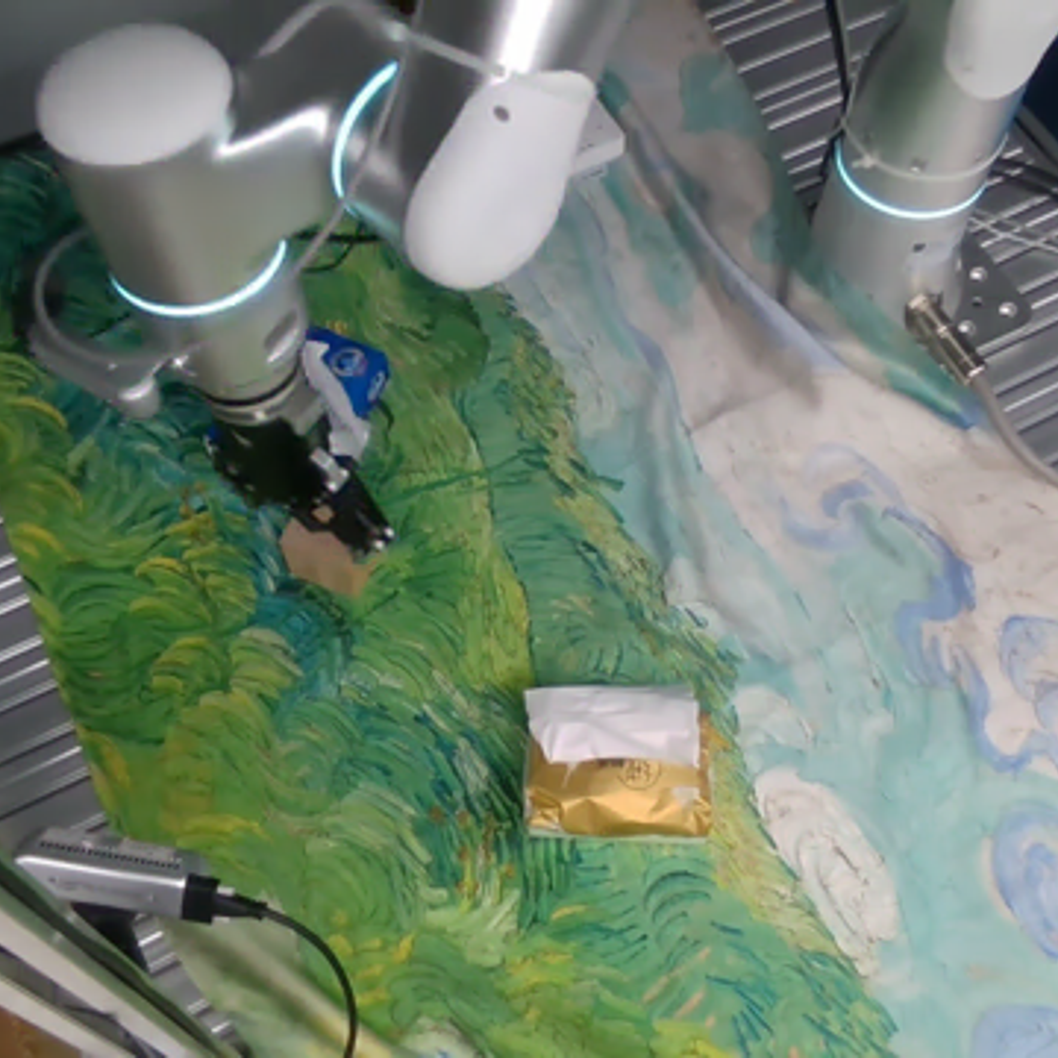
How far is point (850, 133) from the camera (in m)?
1.069
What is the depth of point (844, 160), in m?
1.091
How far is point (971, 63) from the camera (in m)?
0.933
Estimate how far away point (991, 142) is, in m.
1.025
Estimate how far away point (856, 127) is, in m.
1.055
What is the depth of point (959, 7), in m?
0.889
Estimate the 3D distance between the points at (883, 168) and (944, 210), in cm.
6.5
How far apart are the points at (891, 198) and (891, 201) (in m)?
0.003
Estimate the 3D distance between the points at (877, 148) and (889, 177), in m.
0.026
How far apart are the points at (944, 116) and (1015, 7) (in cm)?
10.8
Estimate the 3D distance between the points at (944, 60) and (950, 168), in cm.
10.9
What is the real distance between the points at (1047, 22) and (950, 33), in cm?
6.8
